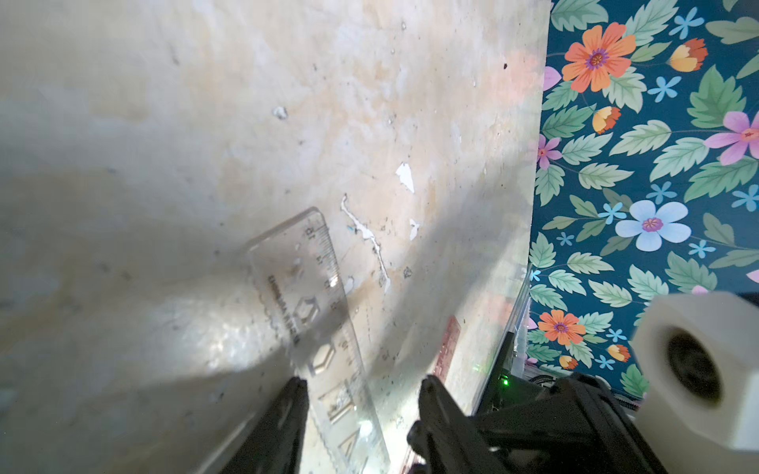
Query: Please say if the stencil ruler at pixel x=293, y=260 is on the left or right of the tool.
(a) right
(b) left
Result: b
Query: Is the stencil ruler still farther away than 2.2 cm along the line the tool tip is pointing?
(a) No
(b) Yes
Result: a
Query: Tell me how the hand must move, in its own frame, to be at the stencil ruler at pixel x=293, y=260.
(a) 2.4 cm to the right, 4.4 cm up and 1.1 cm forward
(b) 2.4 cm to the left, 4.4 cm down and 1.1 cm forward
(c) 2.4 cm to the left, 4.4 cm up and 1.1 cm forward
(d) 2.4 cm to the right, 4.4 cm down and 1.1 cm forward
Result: c
